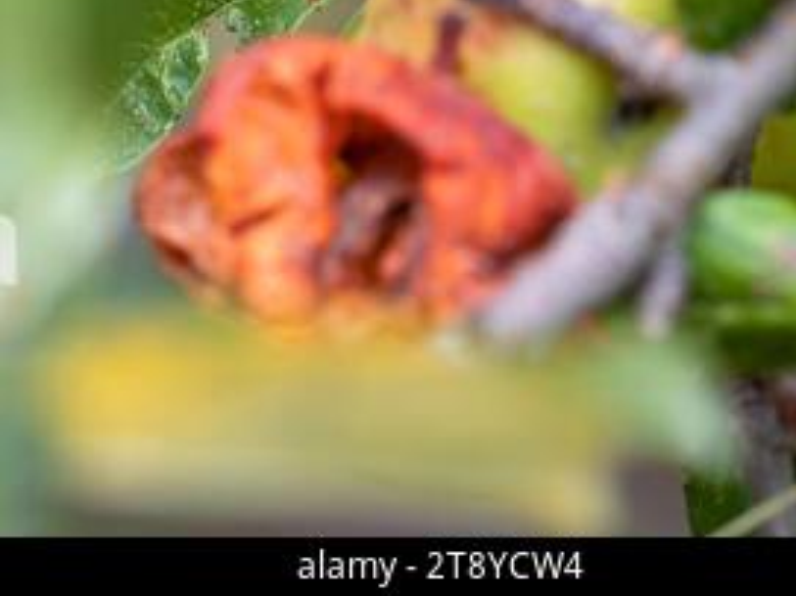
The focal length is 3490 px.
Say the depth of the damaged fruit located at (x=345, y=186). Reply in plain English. Somewhere near 44.8 centimetres.
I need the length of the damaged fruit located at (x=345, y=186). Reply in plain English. I'd put the damaged fruit located at (x=345, y=186) at 5.4 centimetres.
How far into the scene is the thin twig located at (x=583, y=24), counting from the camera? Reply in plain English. Its depth is about 45.1 centimetres.
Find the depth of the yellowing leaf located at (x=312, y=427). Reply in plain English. Looks like 35.3 centimetres.
